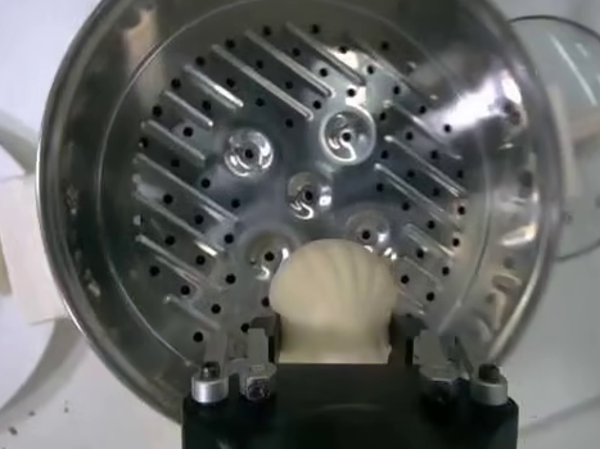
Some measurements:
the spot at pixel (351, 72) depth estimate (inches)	12.3
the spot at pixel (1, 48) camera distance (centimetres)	41.7
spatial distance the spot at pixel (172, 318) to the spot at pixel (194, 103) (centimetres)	14.8
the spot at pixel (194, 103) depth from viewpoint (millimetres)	295
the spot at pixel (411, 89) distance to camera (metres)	0.320
